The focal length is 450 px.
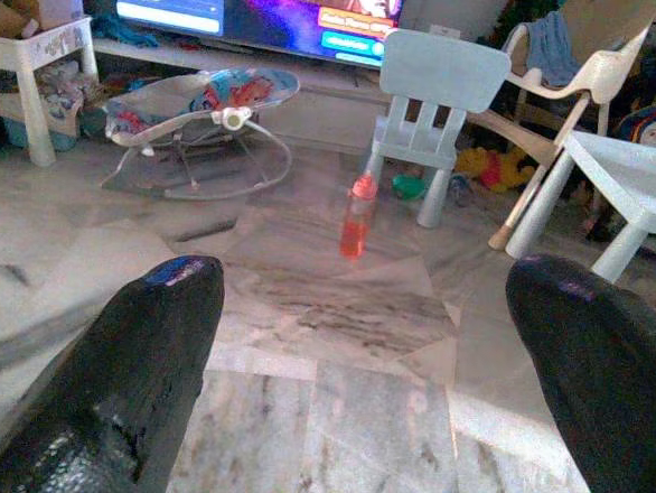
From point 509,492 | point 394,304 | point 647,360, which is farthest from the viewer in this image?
point 394,304

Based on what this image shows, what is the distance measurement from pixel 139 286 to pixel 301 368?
1.01 meters

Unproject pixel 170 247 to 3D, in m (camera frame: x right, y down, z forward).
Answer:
(-0.453, 0.002, 1.317)

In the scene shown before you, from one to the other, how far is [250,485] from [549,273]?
0.89 m

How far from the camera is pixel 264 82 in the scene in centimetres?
168.7

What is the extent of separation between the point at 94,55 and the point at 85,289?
124.5cm

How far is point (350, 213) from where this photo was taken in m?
1.36

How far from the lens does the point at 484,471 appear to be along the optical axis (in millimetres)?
936

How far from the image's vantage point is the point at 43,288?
1115mm

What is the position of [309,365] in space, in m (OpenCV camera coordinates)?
(-0.043, 0.279, 1.064)

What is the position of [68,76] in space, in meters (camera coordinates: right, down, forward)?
(-0.926, -0.606, 1.631)

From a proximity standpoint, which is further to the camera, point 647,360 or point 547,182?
point 547,182

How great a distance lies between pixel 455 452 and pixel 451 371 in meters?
0.22

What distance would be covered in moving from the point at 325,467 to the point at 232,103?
129.5 centimetres

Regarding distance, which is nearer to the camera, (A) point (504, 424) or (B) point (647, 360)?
(B) point (647, 360)

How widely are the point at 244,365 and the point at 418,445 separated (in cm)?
41.5

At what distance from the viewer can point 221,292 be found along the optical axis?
10.7 centimetres

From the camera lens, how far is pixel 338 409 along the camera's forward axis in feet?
3.24

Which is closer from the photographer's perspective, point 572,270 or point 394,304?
point 572,270

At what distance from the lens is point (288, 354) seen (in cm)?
108.0

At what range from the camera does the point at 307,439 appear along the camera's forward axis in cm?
92.1

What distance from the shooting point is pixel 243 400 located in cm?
96.4

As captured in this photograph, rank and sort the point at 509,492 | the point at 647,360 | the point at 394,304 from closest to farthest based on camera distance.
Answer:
the point at 647,360
the point at 509,492
the point at 394,304
